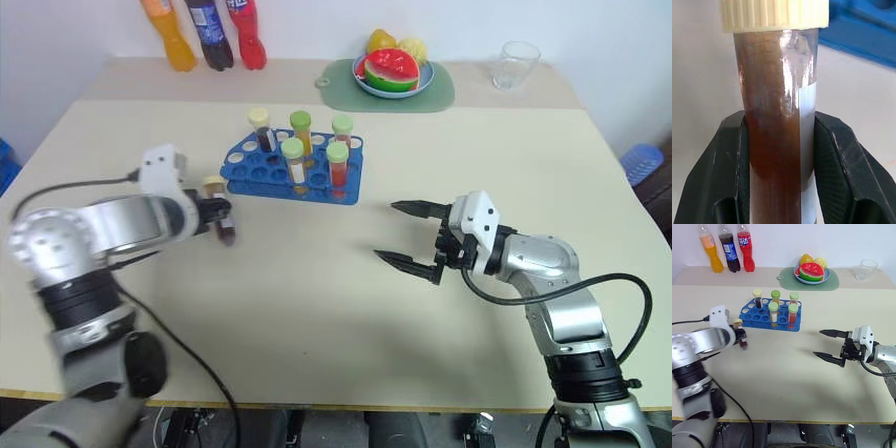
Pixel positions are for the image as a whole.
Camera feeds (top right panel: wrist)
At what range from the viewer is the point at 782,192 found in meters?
0.089

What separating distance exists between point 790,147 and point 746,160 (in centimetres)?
1.5

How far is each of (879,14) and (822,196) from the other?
0.344ft

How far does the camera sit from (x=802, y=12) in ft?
0.238

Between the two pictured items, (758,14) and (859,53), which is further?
(859,53)

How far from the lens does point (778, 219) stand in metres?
0.093

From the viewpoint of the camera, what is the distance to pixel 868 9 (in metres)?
0.139

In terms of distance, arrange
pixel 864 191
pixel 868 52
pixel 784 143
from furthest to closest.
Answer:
pixel 868 52 > pixel 784 143 > pixel 864 191

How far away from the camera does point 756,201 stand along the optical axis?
0.310ft

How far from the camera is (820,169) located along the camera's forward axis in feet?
0.276

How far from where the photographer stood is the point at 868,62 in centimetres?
19.2

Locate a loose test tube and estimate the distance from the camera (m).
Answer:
(775, 136), 0.083 m

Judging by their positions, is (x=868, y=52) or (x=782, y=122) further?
(x=868, y=52)

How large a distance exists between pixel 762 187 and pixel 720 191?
0.104 feet

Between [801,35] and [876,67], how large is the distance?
13.5 cm

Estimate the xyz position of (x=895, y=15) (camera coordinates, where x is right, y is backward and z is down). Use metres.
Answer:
(0.060, -0.144, -0.053)

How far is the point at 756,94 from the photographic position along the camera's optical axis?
81 millimetres

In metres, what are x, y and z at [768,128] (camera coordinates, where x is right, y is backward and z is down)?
(-0.005, -0.082, 0.005)
